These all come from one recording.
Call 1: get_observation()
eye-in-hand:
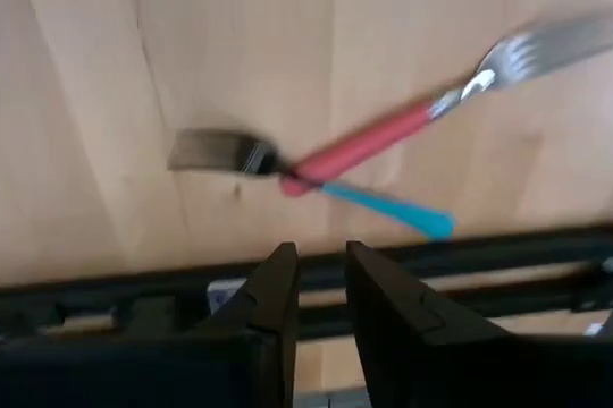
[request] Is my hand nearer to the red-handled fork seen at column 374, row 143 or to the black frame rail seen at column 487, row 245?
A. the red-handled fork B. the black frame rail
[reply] A
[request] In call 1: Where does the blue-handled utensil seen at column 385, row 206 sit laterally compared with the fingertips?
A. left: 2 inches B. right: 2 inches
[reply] B
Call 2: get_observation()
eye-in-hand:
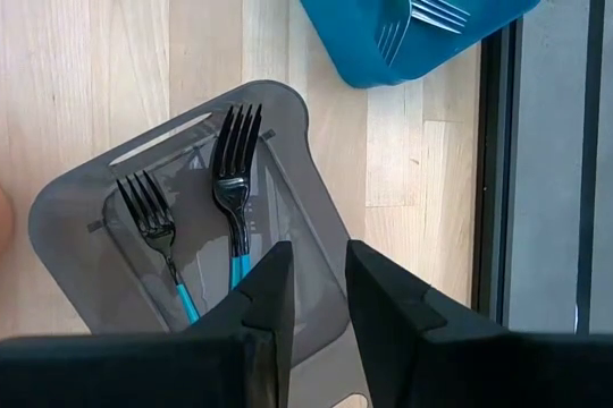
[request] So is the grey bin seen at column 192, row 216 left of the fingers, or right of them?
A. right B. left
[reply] B
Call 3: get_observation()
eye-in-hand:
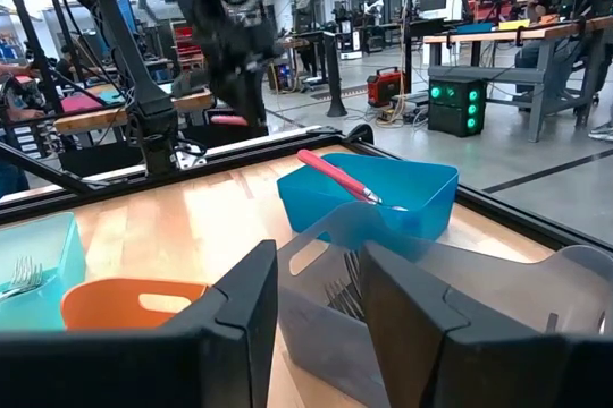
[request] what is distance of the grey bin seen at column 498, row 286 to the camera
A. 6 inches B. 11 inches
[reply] B
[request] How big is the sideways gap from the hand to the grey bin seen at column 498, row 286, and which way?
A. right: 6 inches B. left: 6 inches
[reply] A
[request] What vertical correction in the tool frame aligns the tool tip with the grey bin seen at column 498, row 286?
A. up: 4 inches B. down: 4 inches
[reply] B
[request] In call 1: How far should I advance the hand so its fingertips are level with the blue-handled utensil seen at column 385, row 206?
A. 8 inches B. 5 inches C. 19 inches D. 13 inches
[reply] B
